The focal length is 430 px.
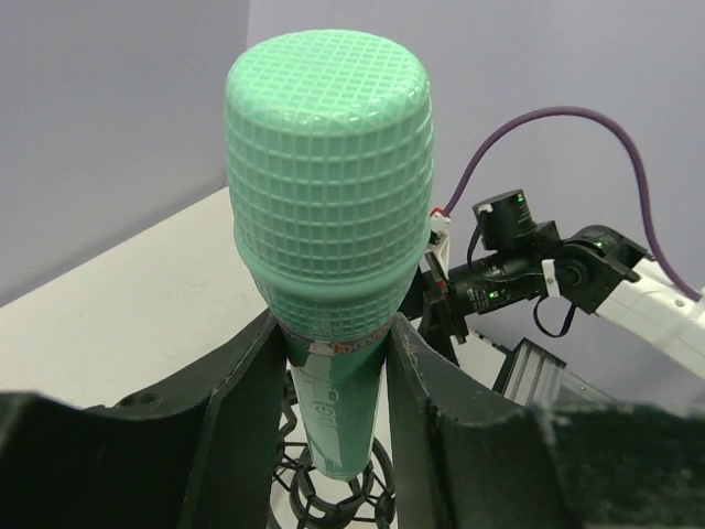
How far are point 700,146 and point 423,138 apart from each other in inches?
26.14

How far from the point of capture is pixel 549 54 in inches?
23.24

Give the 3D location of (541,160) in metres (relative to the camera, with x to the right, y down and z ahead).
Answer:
(0.298, -0.170, 0.670)

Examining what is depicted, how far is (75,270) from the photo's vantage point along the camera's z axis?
28.94 inches

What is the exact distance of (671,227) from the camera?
2.036 ft

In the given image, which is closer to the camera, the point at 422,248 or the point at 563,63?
the point at 422,248

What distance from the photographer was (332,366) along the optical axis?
0.127 metres

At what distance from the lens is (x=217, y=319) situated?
2.421 feet

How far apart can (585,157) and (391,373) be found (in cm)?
65.1

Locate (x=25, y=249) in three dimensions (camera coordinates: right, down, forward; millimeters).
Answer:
(-498, -30, 657)

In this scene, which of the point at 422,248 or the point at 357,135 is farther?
the point at 422,248

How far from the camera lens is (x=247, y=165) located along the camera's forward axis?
7.7 cm

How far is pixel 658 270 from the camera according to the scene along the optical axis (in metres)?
0.402

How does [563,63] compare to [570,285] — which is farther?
[563,63]

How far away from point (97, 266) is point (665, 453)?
0.857 meters

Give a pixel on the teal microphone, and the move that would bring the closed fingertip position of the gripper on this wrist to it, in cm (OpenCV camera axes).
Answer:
(327, 209), offset (0.1, -2.8, -7.3)

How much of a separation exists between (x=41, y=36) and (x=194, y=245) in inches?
15.88

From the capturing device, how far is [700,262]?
624 mm
